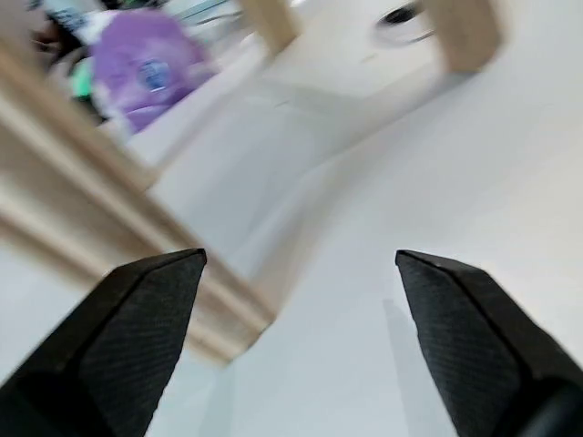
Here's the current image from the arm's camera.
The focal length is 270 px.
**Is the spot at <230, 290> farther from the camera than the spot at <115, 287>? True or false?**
true

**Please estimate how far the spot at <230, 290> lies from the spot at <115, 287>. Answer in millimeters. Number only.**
60

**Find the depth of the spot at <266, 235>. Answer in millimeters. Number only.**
163

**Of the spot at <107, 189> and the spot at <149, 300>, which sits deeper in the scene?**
spot at <107, 189>

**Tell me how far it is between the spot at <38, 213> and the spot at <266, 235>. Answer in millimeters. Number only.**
101

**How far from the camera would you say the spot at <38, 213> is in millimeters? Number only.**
81

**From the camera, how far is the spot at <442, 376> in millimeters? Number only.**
71

